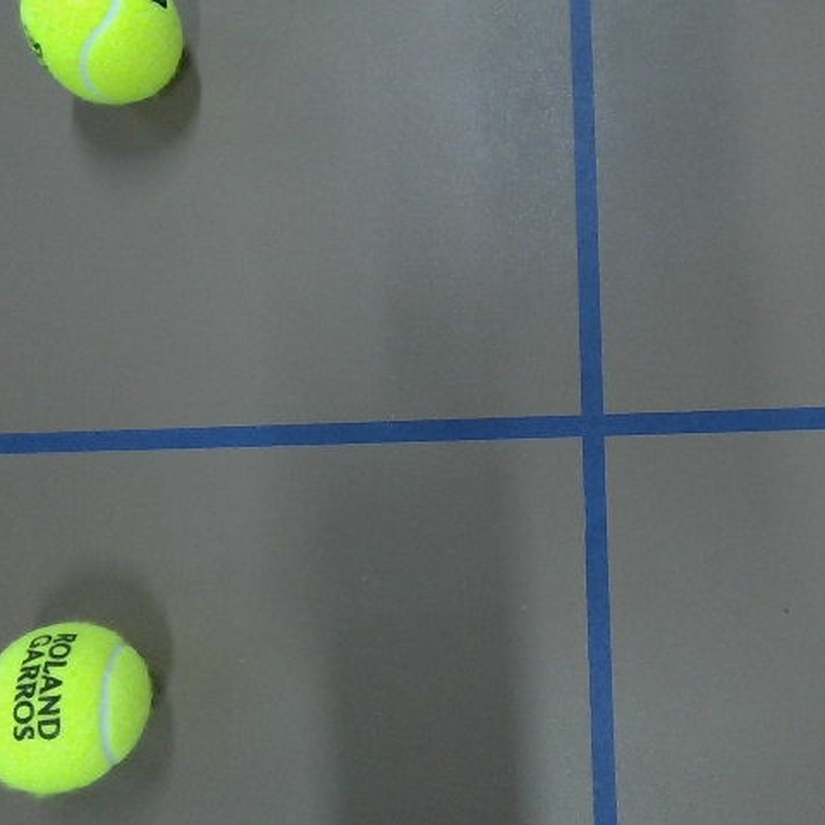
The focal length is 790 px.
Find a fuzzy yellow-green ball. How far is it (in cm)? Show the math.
Pixel: (62, 705)
Edges: (3, 651), (116, 764)
Span in pixels = √((116 - 3)² + (764 - 651)²) = 160 px
Real span ≈ 6.6 cm
Distance from the camera = focal length × real span / span in pixels = 790 × 6.6 / 160 = 32.6 cm
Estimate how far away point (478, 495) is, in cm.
36.8
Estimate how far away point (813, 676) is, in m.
0.347
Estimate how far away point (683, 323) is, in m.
0.366
